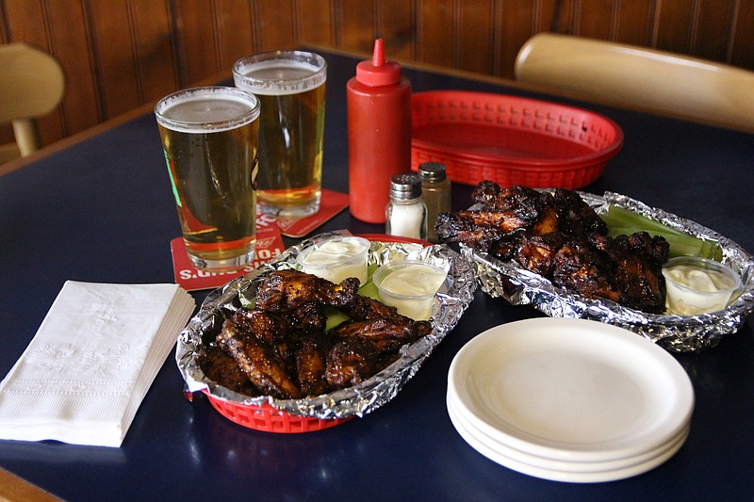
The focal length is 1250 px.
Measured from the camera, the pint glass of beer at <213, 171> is 104.6 cm away.
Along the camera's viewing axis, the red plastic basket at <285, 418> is 87.9 cm out.
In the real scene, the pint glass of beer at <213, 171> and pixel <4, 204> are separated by 27.8 cm, point to point.
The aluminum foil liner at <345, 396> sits 86.4 cm from the camera.
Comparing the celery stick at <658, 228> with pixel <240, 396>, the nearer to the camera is pixel <240, 396>.
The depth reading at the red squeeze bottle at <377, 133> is 113.2 cm.
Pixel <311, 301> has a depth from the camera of 94.7 cm.
